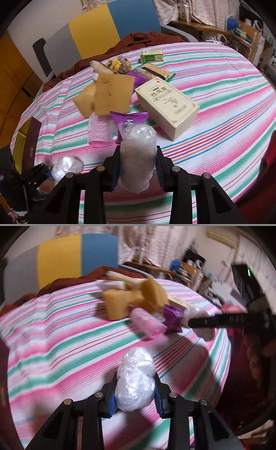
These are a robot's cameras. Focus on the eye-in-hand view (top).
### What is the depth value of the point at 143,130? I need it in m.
approximately 0.101 metres

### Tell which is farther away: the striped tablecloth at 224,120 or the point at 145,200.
the striped tablecloth at 224,120

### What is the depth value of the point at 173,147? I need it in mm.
approximately 162 millimetres

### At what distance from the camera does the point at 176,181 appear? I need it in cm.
approximately 6.2 centimetres

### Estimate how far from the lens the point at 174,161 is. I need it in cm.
approximately 15.0 centimetres

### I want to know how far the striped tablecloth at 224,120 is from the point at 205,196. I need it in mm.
approximately 179 millimetres

